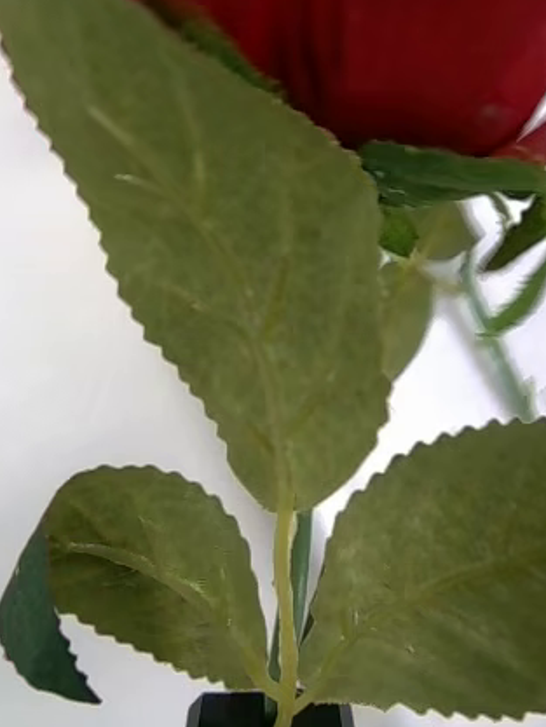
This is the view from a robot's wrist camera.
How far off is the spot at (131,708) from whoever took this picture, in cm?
around 29.4 centimetres

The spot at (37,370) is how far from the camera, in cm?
around 29.5 centimetres

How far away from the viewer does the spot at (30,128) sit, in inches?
around 11.8 inches

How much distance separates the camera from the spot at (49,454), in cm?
around 29.4 centimetres

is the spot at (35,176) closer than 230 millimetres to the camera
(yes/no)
no

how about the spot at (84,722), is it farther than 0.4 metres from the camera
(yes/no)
no

